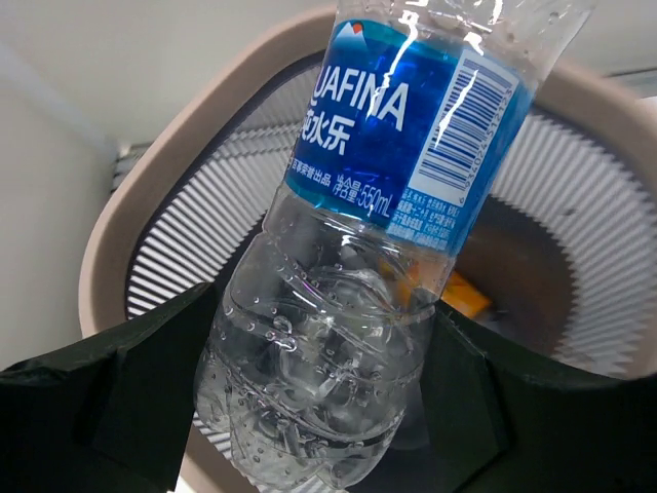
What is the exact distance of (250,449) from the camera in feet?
0.42

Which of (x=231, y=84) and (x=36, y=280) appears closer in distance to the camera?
(x=231, y=84)

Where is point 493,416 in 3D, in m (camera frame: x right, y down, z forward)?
(0.031, 0.031, 0.075)

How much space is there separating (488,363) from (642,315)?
152 mm

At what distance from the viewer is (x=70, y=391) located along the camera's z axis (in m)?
0.07

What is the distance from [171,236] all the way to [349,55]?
0.568 feet

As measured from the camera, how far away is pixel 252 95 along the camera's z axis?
24.1cm

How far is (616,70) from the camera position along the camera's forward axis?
1.693 ft

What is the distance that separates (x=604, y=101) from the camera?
181 mm

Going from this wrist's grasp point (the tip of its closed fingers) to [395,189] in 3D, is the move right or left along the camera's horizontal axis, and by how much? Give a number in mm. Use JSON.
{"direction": "right", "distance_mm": 26}

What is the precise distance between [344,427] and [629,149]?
0.18 m

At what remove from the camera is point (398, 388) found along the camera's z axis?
0.407ft

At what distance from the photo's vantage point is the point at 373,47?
11.6 centimetres

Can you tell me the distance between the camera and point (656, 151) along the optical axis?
0.17 metres

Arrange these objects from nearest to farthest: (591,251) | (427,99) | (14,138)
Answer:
(427,99) < (591,251) < (14,138)

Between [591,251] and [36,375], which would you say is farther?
[591,251]

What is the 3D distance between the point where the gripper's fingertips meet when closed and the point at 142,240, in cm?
13.0

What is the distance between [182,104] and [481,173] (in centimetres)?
54.4

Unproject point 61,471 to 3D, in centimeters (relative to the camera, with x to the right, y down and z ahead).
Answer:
(-4.5, 3.7, 6.7)

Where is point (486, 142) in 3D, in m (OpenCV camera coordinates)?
(0.048, -0.033, 0.122)

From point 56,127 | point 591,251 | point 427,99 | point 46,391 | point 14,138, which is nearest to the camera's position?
point 46,391

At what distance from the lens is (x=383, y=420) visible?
125mm

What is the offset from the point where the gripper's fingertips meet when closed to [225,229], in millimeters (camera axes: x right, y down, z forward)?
(-67, -31, 137)

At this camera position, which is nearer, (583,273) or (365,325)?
(365,325)

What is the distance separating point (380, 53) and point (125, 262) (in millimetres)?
175

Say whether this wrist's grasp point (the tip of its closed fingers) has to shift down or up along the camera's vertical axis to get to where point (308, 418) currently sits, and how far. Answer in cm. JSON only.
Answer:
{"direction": "down", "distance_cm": 3.4}
